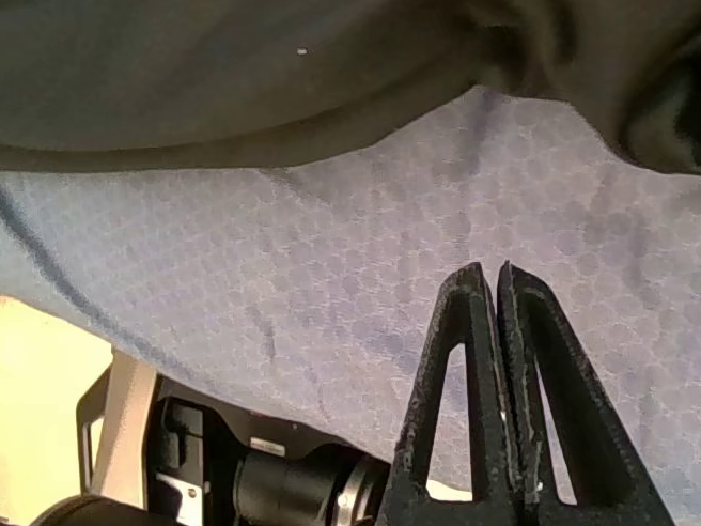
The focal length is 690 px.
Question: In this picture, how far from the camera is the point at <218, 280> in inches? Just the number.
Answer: 10.6

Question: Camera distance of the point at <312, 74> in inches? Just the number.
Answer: 6.8

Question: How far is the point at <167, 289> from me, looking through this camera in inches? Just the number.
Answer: 11.3

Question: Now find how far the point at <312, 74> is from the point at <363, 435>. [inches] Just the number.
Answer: 5.6

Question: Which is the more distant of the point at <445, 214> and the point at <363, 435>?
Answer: point at <363, 435>

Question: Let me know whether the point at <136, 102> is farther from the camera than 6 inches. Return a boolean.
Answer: True

